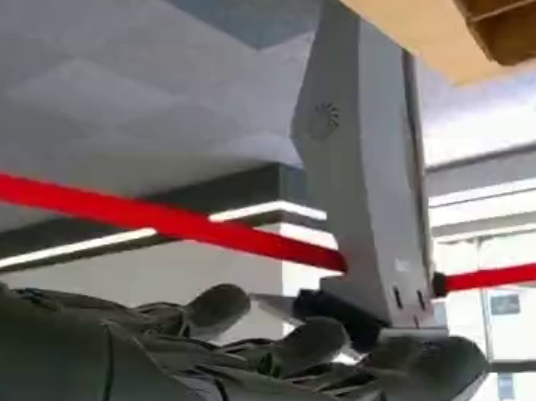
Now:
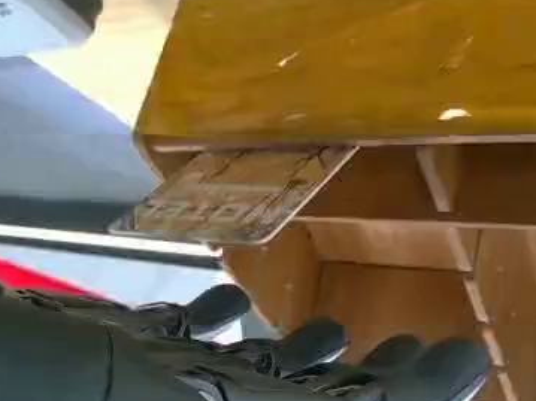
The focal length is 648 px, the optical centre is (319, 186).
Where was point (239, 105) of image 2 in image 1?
out of view
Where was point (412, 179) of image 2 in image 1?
out of view
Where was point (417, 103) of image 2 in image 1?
out of view
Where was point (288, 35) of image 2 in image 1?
out of view
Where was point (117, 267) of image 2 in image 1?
[184, 249]
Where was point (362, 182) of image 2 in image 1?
out of view
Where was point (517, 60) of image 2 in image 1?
out of view
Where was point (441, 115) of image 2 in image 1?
out of view
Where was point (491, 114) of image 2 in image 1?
out of view
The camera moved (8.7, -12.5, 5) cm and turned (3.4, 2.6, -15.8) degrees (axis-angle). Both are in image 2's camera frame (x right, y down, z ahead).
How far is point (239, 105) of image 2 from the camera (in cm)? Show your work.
In image 1: out of view, so can't triangulate
Estimated depth: about 19.5 cm
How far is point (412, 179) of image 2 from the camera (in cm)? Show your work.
In image 1: out of view, so can't triangulate
Estimated depth: about 18.9 cm
